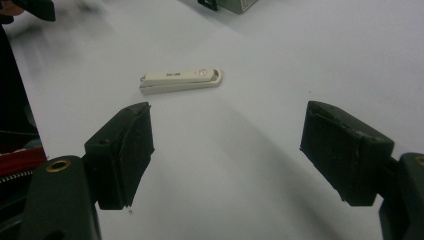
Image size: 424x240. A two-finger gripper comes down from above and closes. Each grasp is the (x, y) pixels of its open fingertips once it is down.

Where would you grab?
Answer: [[177, 100], [180, 68]]

